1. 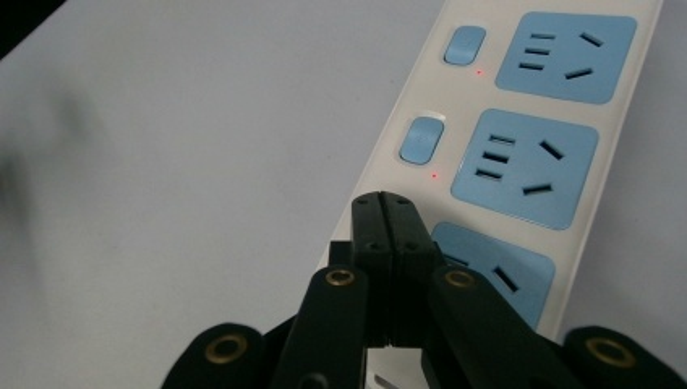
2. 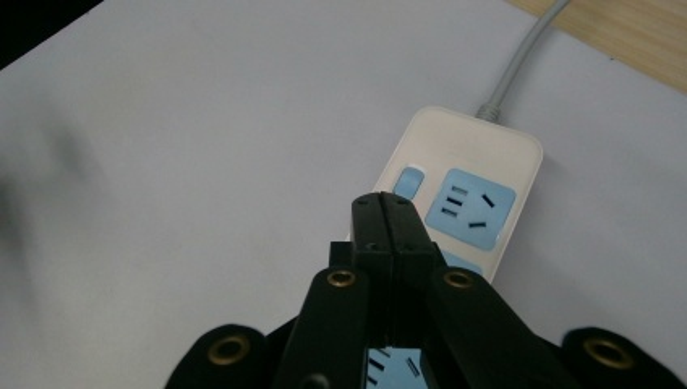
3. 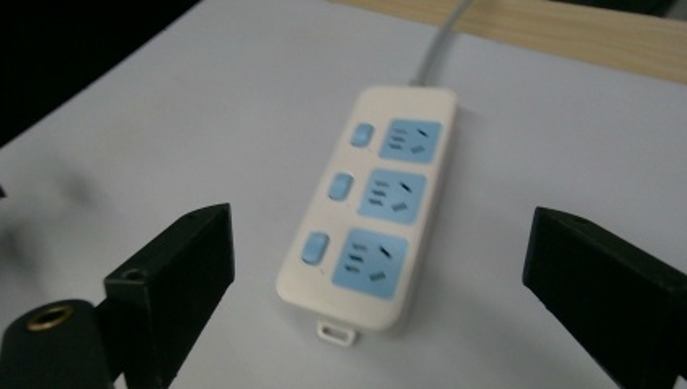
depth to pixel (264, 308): 22 centimeters
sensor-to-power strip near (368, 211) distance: 20 centimeters
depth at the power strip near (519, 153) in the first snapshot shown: 11 centimeters
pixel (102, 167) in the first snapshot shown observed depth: 23 centimeters
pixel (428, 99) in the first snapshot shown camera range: 13 centimeters
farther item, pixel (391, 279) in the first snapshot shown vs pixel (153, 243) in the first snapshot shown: pixel (153, 243) in the first snapshot shown
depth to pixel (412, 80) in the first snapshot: 13 centimeters
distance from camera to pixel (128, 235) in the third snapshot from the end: 20 centimeters
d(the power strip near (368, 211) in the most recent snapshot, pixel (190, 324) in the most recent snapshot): 14 centimeters
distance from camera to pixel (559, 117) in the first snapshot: 11 centimeters
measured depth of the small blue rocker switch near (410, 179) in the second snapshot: 18 centimeters
